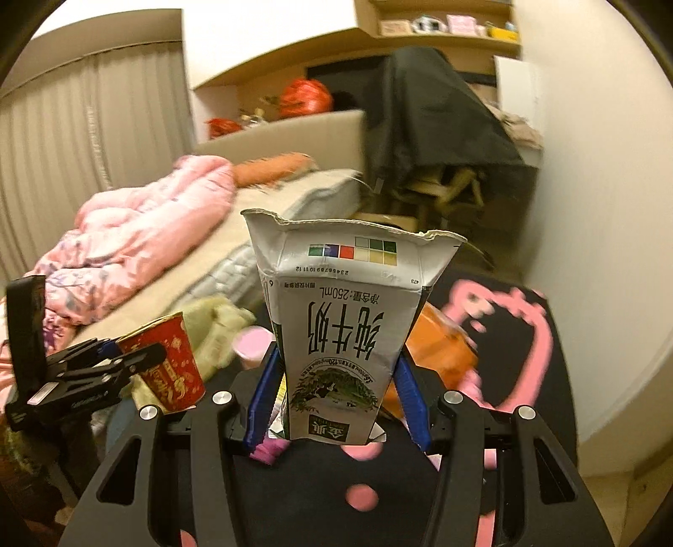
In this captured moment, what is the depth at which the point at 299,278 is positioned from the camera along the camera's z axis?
87 mm

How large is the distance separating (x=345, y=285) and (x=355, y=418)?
0.254ft

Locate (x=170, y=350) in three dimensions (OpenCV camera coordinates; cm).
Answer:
(-15.0, 6.2, 19.5)

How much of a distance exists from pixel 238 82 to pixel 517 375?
274.5 cm

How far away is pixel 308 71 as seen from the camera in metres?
1.52

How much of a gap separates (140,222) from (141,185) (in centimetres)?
203.7

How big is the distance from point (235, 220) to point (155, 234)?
0.33 m

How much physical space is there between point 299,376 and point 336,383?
0.055 ft

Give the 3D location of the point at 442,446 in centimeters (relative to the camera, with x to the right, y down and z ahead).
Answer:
(3.0, 4.7, 5.9)

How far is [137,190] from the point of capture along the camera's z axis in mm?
890

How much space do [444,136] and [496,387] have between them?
88.4 cm

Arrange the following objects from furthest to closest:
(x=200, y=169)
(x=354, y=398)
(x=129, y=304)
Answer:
(x=200, y=169) → (x=129, y=304) → (x=354, y=398)

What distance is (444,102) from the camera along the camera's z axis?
0.73m

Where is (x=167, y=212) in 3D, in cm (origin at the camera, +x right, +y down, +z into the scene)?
(-50.1, -20.6, 63.1)

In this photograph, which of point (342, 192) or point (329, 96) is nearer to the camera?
point (342, 192)

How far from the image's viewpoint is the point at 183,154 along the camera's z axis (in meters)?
2.24

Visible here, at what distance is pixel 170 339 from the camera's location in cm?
19.5

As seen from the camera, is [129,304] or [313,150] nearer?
[129,304]

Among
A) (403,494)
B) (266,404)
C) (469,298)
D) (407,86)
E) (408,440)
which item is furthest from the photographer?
(407,86)

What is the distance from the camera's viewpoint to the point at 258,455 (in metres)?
0.23

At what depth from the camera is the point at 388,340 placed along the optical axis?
0.10m

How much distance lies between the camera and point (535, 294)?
419 mm
